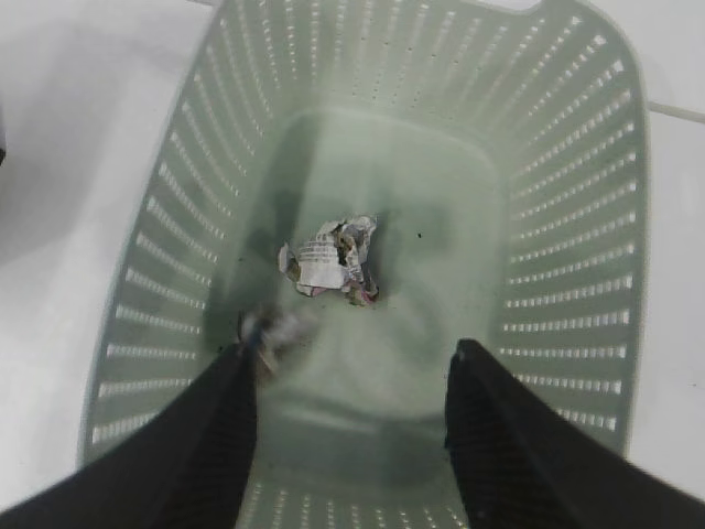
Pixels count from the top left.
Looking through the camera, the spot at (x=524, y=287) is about 23.6 cm away.
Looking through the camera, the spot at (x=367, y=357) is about 24.1 cm away.
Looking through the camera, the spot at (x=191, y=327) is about 22.1 cm away.
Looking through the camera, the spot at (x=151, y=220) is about 16.9 cm away.
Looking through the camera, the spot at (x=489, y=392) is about 9.3 cm away.
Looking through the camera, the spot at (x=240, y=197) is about 24.6 cm away.
